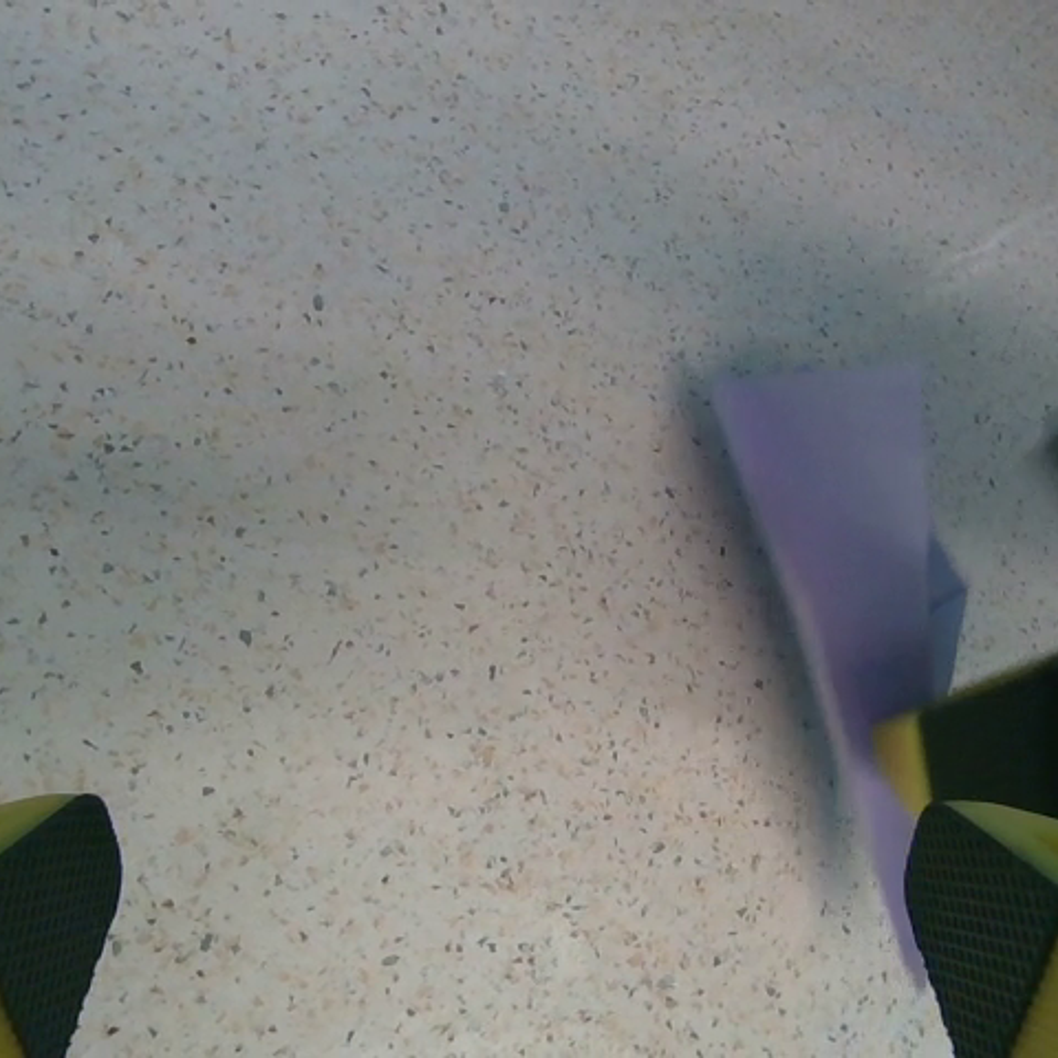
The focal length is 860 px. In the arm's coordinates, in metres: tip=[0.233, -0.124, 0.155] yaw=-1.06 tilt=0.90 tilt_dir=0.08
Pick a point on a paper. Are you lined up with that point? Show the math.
Paper: pixel (823, 441)
Going straight down, the gripper lands at: (241, 823)
Error right in the image ≈ 0.208 m
Error up in the image ≈ 0.142 m
Image right, in the arm's axes = (cos(yaw), sin(yaw)) = (cos(-1.06), sin(-1.06)) = (0.489, -0.872)
Image up, in the arm's axes = (-sin(yaw), cos(yaw)) = (0.872, 0.489)
Move = error right × image right + error up × image up = 0.208 × (0.489, -0.872) + 0.142 × (0.872, 0.489) = (0.226, -0.112) m
New position = tip + move = (0.233, -0.124) + (0.226, -0.112) = (0.459, -0.236) m
Length of the move = √(0.226² + (-0.112)²) = 0.252 m
Lined up (within 0.02 m)? 0.252 ≥ 0.02, so no
